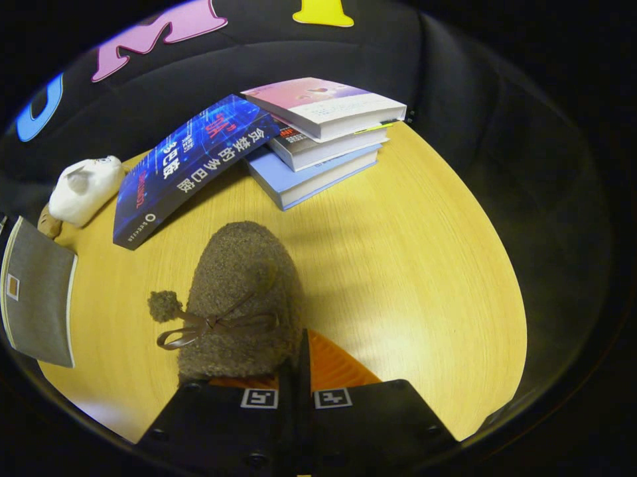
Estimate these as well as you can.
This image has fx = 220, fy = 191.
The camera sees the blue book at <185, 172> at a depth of 0.206 meters.
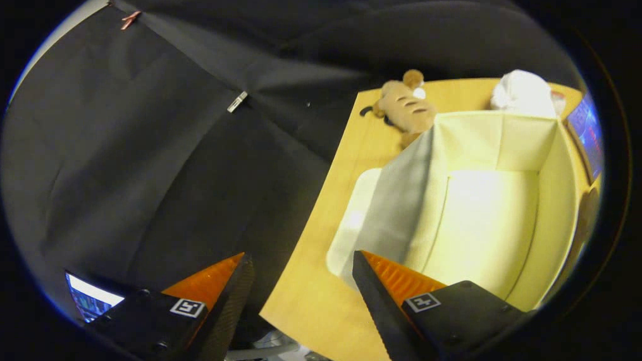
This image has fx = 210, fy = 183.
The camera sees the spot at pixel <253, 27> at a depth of 0.463 meters.
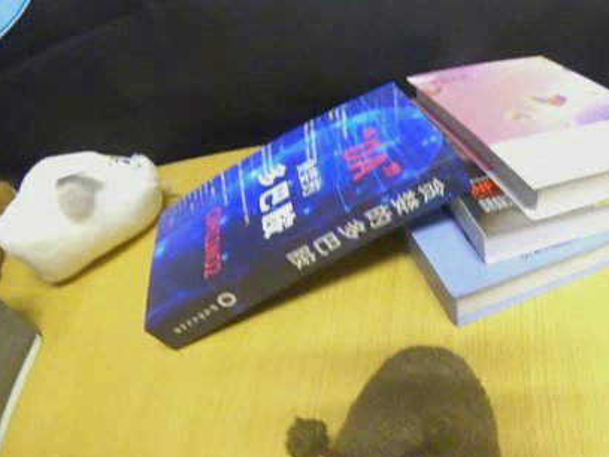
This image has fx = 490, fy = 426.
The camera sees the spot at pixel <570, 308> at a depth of 0.307 meters.
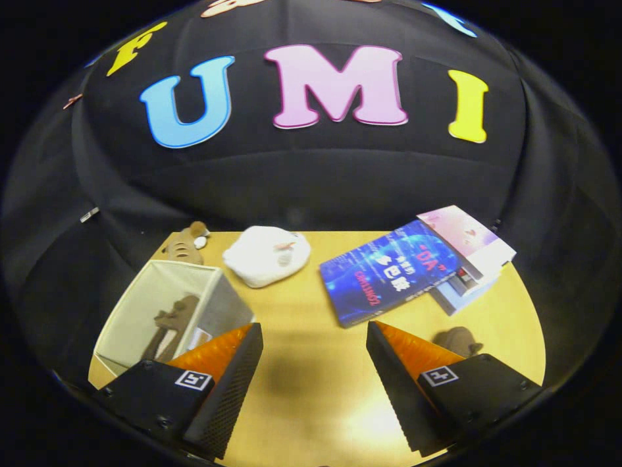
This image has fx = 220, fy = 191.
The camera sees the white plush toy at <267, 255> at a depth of 0.430 meters.
